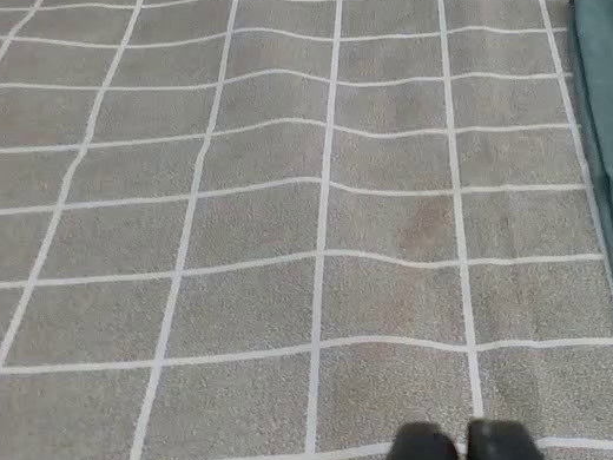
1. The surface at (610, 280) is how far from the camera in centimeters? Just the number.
33.6
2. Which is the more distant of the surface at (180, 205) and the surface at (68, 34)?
surface at (68, 34)
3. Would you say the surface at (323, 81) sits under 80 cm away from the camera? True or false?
True
